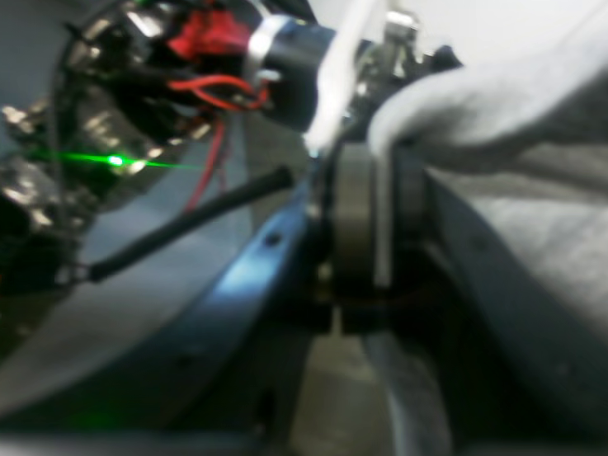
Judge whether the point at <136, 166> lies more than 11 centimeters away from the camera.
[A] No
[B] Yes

[B]

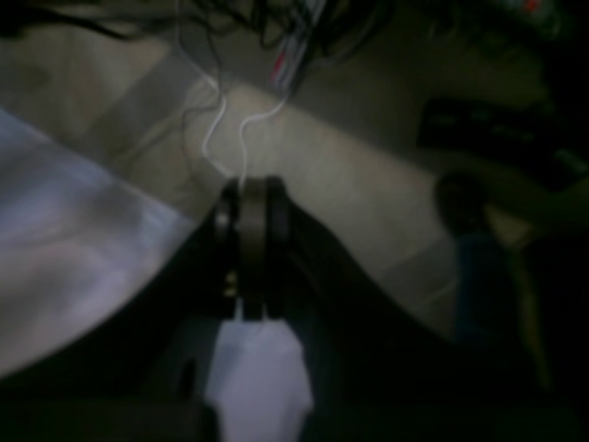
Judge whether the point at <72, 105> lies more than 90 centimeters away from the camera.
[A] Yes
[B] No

[B]

